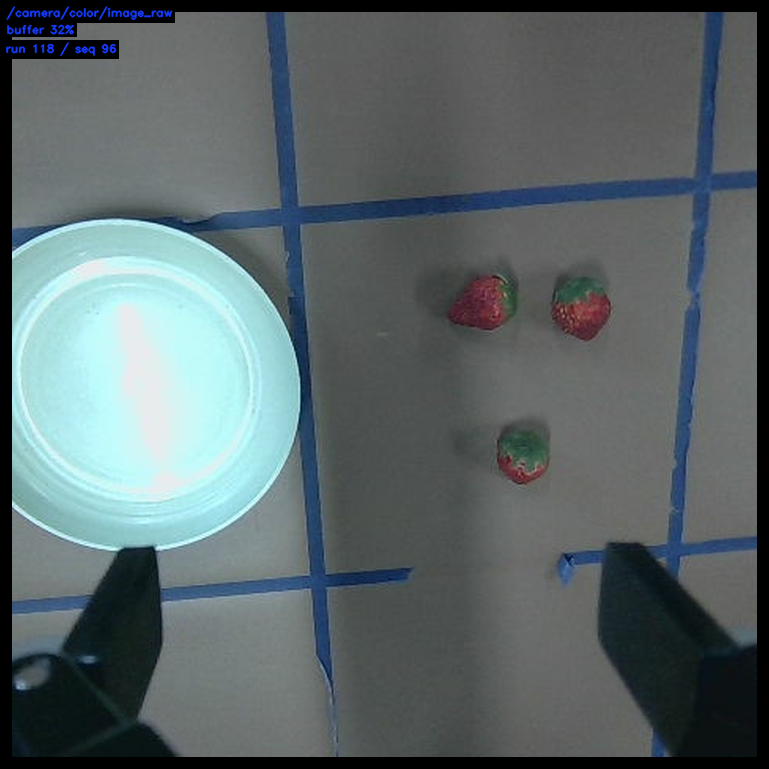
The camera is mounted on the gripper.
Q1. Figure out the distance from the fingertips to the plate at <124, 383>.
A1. 12.2 inches

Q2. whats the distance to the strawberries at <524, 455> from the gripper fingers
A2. 11.8 inches

